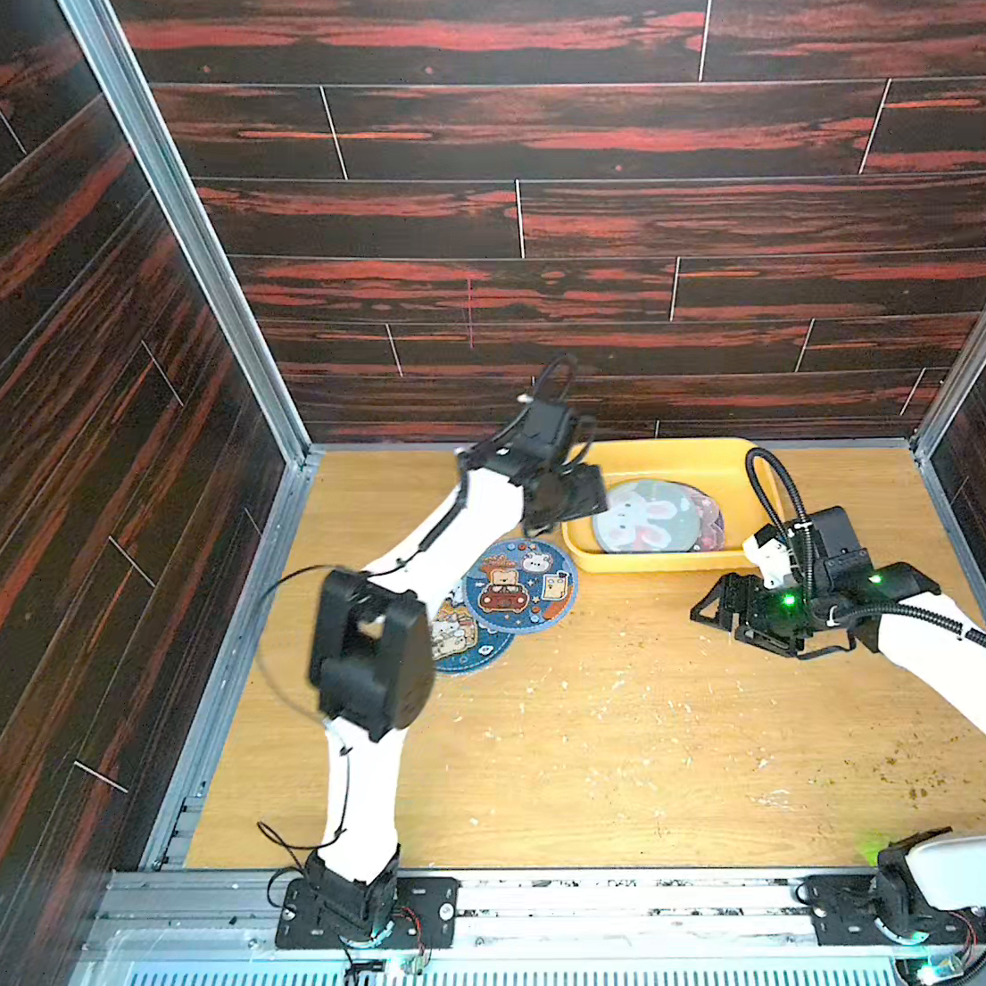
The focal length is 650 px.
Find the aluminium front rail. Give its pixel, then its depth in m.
(138, 930), 0.740 m
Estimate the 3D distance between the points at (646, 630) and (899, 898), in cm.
44.3
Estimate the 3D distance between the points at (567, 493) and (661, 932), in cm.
51.7
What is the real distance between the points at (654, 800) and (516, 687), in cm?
23.9
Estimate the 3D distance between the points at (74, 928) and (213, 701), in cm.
30.2
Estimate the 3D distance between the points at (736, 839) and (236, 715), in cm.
68.7
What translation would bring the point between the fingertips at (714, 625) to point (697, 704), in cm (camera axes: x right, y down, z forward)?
-1.0, 12.1, 6.6
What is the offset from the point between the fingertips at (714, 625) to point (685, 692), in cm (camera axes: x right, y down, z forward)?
-2.3, 11.0, 8.7
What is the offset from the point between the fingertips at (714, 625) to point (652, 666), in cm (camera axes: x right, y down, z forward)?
-6.7, 7.7, 10.8
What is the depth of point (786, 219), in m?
0.903
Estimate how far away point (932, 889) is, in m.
0.624
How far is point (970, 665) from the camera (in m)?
0.512
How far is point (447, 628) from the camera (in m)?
0.983
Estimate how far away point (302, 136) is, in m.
0.828
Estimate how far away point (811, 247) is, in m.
0.943
